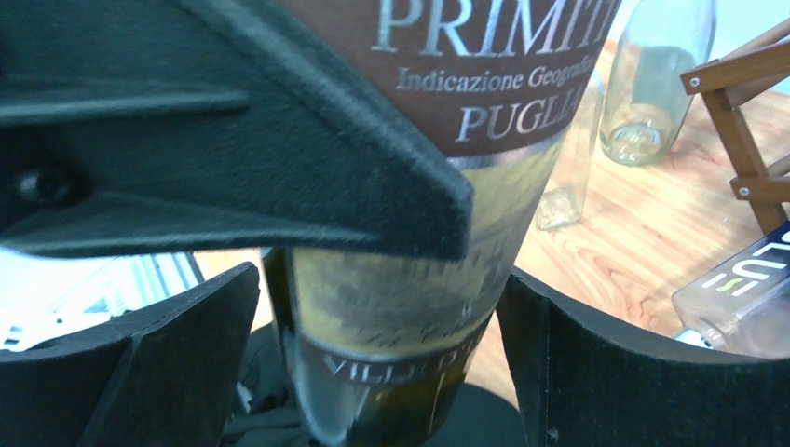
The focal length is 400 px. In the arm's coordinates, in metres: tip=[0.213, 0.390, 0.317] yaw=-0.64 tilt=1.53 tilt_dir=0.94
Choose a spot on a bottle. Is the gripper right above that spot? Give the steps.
Bottle: pixel (481, 65)
Spot straight below the gripper: (461, 422)
Offset right in the image: about 0.044 m
Offset up in the image: about -0.029 m (measured in the arm's xy plane; from this camera angle, the point appears above the landing spot)
Image right, in the arm's axes = (cos(yaw), sin(yaw)) = (cos(-0.64), sin(-0.64)) = (0.802, -0.597)
Image up, in the arm's axes = (-sin(yaw), cos(yaw)) = (0.597, 0.802)
Move = offset right * image right + offset up * image up = 0.044 * (0.802, -0.597) + (-0.029) * (0.597, 0.802) = (0.018, -0.050) m
Target = tip + move = (0.213, 0.390) + (0.018, -0.050) = (0.231, 0.340) m
Length of the move = sqrt(0.018^2 + (-0.050)^2) = 0.053 m
Lined up (within 0.02 m)? 0.053 >= 0.02, so no
